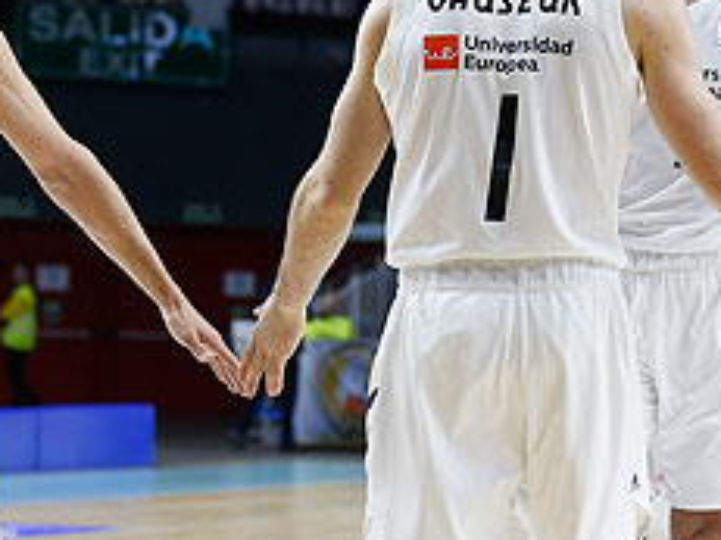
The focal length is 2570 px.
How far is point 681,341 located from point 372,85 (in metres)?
1.94

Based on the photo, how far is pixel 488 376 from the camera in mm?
4605

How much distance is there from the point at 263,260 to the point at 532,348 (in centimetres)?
2753

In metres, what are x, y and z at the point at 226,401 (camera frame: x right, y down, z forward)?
(-1.73, 1.69, 33.20)

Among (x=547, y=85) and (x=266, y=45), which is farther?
(x=266, y=45)

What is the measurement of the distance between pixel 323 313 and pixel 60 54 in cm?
557

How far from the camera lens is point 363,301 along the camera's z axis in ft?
84.3

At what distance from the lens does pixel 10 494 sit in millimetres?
18585

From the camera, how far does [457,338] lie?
464 centimetres

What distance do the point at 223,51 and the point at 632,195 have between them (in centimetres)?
2374

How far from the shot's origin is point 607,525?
15.2ft

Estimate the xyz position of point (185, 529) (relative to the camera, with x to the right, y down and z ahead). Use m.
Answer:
(-1.08, 1.60, 15.90)

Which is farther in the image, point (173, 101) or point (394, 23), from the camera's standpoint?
point (173, 101)

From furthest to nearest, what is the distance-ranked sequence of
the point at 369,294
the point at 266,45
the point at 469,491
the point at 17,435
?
the point at 266,45 → the point at 369,294 → the point at 17,435 → the point at 469,491

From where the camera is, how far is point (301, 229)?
4.85 m

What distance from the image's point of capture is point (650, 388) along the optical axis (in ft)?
21.0

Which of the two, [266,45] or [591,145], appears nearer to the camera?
[591,145]

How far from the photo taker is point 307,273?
4.81 metres

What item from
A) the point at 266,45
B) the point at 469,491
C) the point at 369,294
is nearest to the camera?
the point at 469,491

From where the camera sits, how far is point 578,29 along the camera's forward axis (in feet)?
15.2

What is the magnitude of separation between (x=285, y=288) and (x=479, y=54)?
58 centimetres

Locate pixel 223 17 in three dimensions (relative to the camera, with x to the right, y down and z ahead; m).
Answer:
(-1.60, -2.94, 30.11)

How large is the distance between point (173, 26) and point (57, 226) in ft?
9.76
